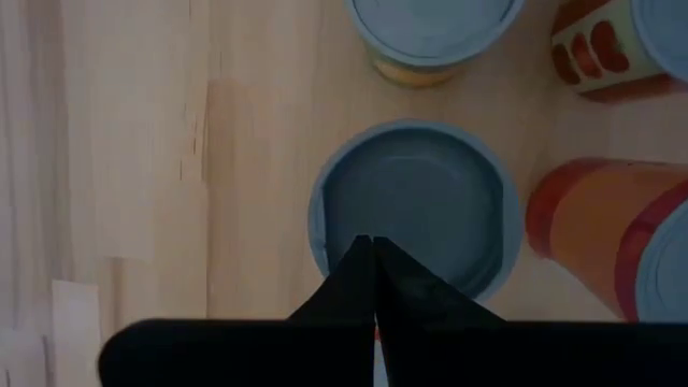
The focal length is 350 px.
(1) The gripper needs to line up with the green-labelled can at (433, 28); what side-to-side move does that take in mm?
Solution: Right 23 mm
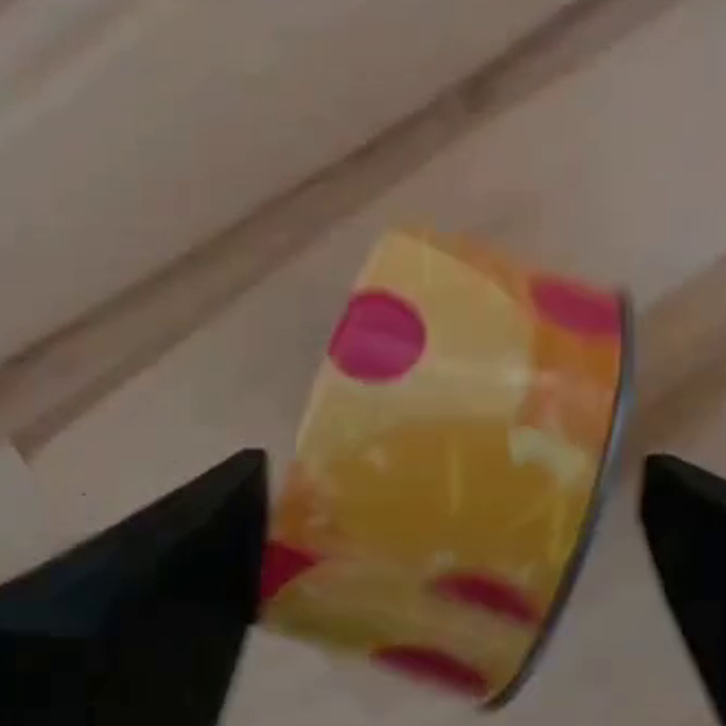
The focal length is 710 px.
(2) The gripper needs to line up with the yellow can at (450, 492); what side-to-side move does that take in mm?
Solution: Left 5 mm
